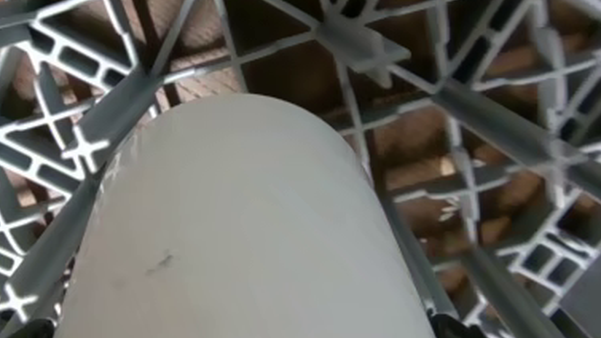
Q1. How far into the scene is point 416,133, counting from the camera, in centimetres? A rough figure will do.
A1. 23 cm.

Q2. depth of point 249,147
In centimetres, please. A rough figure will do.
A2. 10 cm.

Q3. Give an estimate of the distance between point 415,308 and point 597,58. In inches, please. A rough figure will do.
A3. 6 in.

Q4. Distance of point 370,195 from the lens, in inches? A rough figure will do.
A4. 4 in.

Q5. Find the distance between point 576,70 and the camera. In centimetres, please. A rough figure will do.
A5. 21 cm.

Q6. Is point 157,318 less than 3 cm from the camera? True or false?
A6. False.

